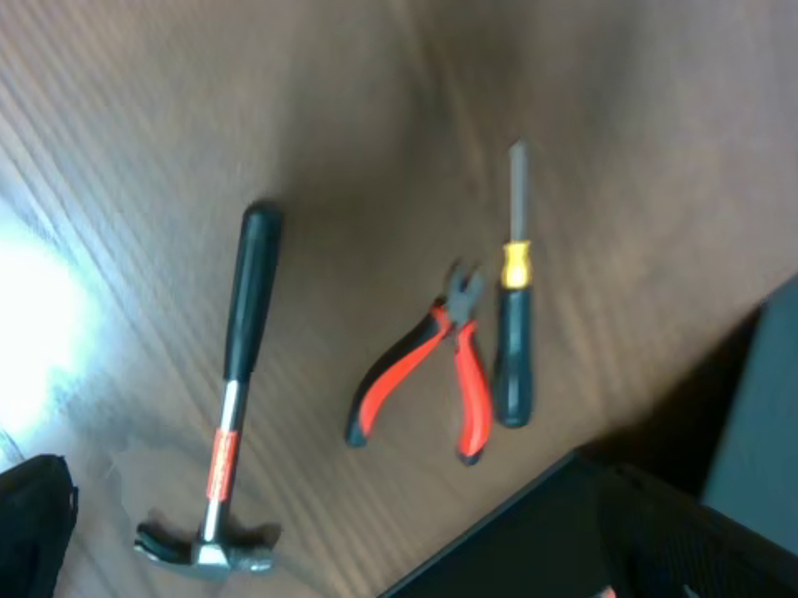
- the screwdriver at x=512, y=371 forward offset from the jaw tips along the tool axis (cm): 16.7
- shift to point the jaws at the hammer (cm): 5.6 left and 15.1 down
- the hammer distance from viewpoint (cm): 25.9
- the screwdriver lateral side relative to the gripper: right
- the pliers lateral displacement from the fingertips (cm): 5.9 right
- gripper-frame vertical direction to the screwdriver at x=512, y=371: down
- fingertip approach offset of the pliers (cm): 17.9
